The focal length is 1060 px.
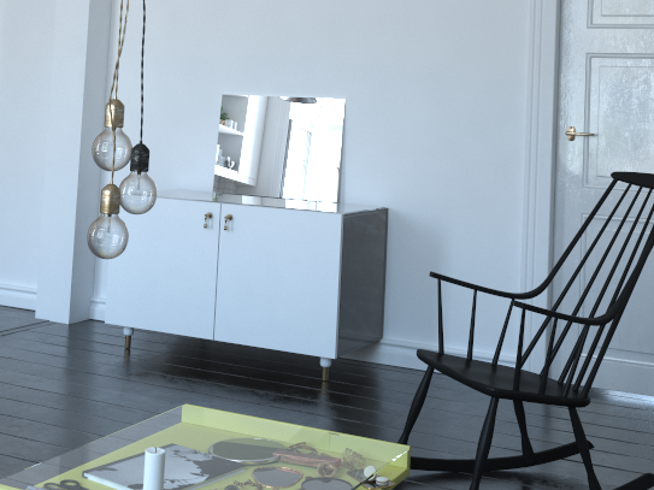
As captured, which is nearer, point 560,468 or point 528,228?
point 560,468

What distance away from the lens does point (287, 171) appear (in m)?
5.29

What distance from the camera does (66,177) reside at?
566 centimetres

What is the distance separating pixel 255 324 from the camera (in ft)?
15.9

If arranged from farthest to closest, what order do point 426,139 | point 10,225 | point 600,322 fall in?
point 10,225, point 426,139, point 600,322

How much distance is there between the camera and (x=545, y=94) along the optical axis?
474cm

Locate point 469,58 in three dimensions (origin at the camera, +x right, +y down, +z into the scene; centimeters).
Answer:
(66, -86, 489)

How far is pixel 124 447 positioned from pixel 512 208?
3.46m

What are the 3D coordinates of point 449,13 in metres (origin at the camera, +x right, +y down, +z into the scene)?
(0.58, -1.08, 4.91)

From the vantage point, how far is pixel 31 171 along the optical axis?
601 centimetres

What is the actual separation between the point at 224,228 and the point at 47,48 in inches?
73.9

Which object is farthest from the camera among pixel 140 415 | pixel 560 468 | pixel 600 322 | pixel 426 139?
pixel 426 139

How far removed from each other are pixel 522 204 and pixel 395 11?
3.58 feet

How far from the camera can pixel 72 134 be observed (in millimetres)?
5630

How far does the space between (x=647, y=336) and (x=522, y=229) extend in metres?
0.69

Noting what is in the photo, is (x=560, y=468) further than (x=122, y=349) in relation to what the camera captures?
No

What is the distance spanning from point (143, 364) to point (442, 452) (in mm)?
1618

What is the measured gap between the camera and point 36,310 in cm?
580

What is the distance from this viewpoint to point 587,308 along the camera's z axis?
484 centimetres

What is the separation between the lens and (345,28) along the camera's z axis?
16.9 feet

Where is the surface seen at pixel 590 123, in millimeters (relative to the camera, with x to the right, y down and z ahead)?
(1181, -540, 4752)

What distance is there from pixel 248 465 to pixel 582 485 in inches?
188

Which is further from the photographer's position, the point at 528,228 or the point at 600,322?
the point at 528,228
